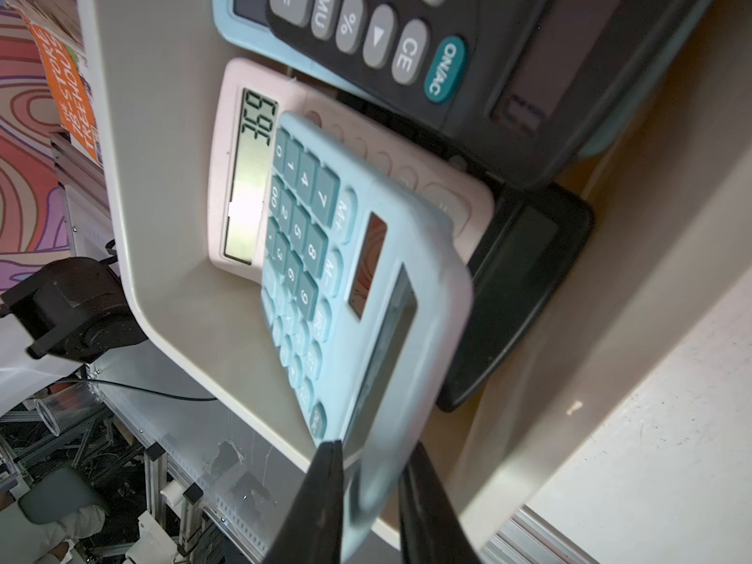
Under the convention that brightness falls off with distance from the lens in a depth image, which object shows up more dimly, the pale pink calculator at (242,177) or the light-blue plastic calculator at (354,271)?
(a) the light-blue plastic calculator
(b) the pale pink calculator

b

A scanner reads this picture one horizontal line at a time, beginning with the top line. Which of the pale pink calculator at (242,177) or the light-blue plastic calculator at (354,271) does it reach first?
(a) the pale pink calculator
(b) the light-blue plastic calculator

a

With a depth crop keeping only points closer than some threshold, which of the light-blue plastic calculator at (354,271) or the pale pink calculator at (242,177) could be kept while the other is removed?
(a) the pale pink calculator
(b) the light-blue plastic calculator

b

